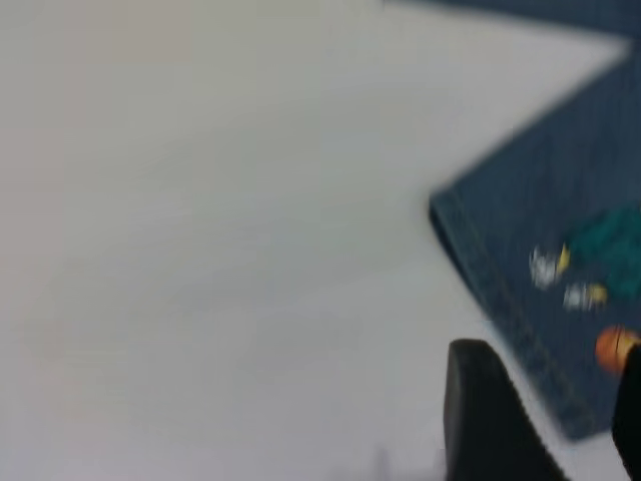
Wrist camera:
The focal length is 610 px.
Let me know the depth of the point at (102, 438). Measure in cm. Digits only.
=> 40.5
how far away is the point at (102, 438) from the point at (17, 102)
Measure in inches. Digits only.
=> 11.2
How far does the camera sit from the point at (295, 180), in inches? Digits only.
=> 17.8
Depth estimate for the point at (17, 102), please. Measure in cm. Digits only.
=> 50.6
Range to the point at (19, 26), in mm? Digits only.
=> 535
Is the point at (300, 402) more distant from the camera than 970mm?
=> no
